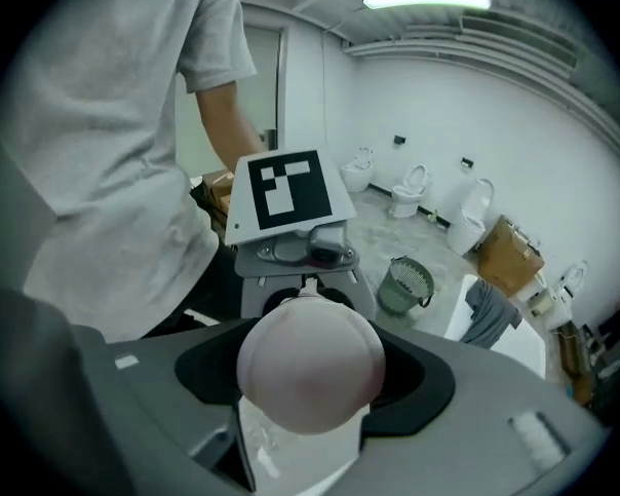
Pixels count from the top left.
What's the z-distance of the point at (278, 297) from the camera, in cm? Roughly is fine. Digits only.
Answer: 12
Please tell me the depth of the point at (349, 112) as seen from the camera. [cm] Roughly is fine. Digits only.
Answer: 233
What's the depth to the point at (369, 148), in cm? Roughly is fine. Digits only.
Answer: 228
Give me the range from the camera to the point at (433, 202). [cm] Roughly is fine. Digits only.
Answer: 202
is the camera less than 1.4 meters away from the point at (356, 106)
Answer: no
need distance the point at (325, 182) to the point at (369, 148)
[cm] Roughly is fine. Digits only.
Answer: 292
